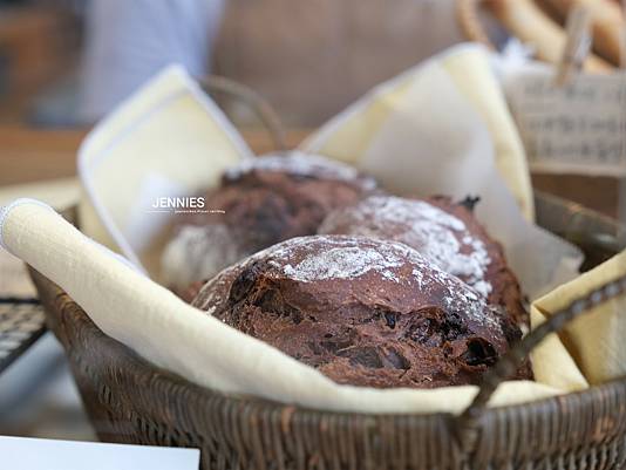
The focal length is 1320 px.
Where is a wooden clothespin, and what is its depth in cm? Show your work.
Location: (575, 45)
Opposite edges: (564, 84), (584, 7)
Span in pixels = √((584 - 564)² + (84 - 7)²) = 80 px
Real span ≈ 6.1 cm
Depth = focal length × real span / span in pixels = 1320 × 6.1 / 80 = 100.6 cm
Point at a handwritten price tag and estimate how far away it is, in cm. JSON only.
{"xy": [589, 122], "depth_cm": 100.9}
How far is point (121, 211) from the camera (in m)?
0.955
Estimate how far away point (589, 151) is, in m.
1.009
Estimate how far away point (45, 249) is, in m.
0.735
